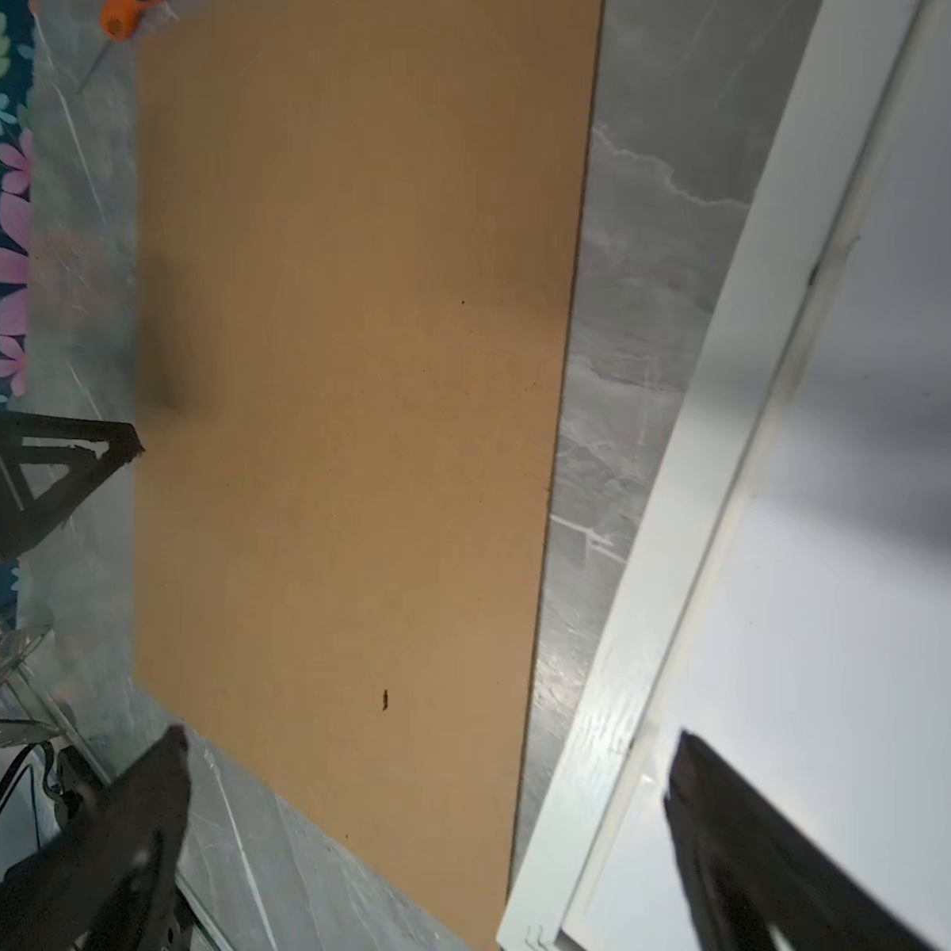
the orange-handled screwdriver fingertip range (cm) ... 44.7
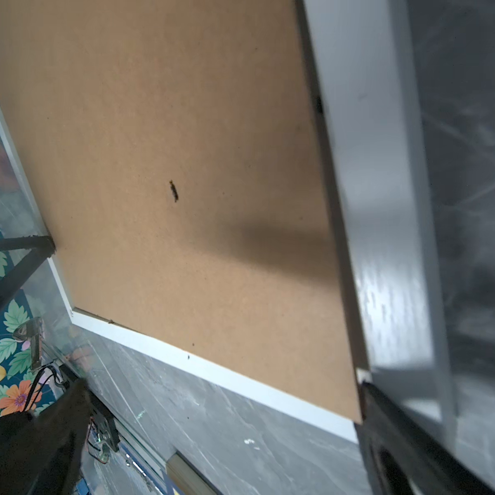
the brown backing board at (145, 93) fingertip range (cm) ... 12.2
